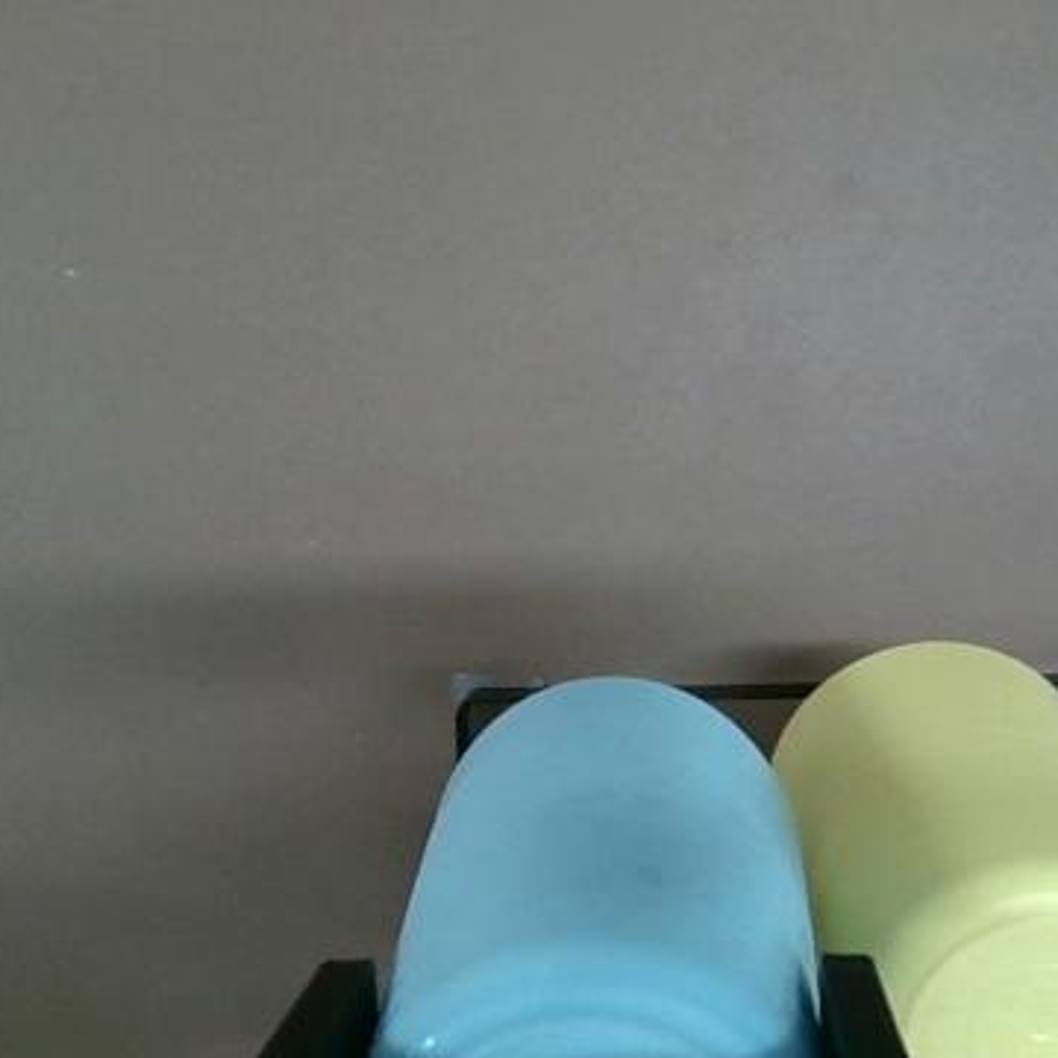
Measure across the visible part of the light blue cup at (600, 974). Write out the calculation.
Physical span ≈ 5.2 cm
Endpoints: (395, 974), (812, 974)
Apparent span = 812 - 395 = 417 px
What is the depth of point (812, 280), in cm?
32.6
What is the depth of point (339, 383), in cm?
32.5
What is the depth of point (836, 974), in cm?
14.9
